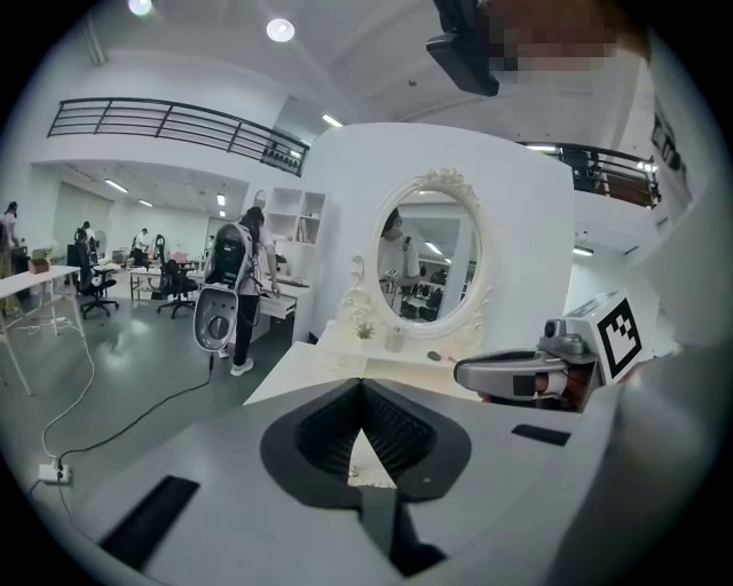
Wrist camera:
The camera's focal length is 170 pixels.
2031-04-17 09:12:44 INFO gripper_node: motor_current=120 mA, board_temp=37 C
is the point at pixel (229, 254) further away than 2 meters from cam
no
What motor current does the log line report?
120 mA
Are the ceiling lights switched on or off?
switched on
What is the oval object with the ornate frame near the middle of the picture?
a mirror
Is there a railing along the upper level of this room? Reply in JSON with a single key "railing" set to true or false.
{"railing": true}
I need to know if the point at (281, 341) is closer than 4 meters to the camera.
yes
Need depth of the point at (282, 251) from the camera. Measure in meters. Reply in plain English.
It's about 2.92 meters away.
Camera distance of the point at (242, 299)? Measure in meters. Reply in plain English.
1.18 meters or so.
